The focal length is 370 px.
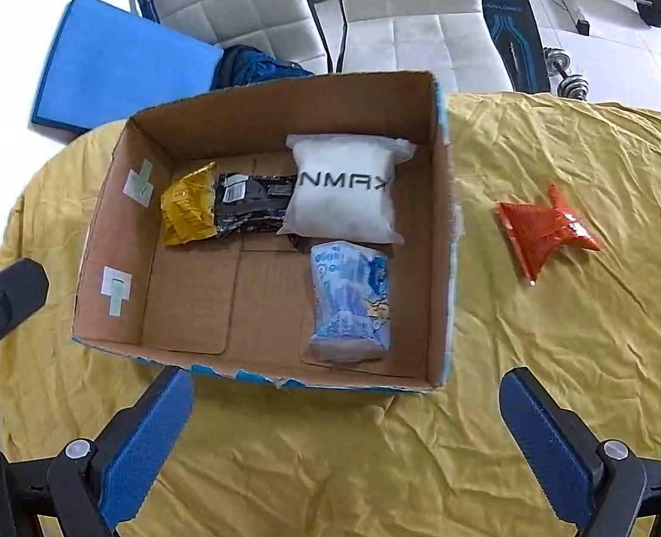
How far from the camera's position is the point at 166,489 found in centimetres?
32.2

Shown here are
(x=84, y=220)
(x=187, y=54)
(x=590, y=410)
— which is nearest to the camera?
(x=590, y=410)

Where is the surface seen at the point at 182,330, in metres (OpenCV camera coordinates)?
(-0.155, 0.065, 0.364)

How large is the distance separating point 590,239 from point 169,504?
1.654 feet

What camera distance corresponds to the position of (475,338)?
11.93 inches

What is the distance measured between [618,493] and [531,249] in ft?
0.927

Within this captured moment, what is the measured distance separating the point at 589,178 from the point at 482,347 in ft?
0.712

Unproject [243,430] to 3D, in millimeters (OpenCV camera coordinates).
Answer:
(-85, 157, 329)

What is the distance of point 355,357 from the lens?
306 mm

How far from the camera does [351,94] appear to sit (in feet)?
0.982

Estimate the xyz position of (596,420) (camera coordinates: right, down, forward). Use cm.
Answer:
(24.1, 14.1, 25.2)

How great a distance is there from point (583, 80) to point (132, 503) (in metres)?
1.508

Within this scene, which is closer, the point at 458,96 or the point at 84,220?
the point at 458,96

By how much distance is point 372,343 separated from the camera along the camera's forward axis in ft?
0.928

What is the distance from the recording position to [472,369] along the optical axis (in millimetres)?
296

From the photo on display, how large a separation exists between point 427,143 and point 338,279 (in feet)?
0.559

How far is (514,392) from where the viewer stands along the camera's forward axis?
9.6 cm

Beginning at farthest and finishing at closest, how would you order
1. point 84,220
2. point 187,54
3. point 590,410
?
point 187,54
point 84,220
point 590,410

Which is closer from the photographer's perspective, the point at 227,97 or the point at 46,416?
the point at 227,97

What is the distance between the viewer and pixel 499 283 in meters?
0.311

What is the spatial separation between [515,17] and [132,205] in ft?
4.777

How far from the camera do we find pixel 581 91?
0.981 meters

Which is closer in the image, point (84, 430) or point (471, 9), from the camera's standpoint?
point (84, 430)
